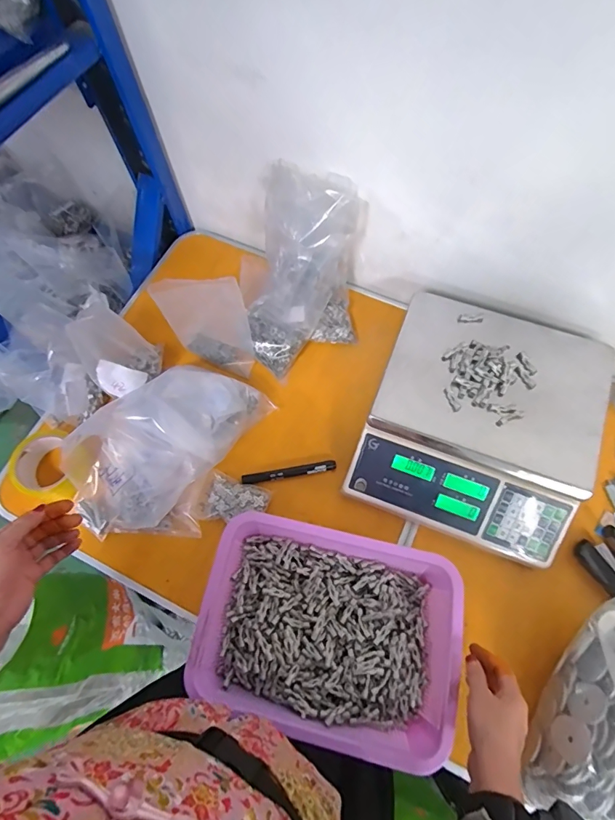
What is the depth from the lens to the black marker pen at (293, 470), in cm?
63.7
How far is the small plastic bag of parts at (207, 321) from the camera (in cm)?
65.6
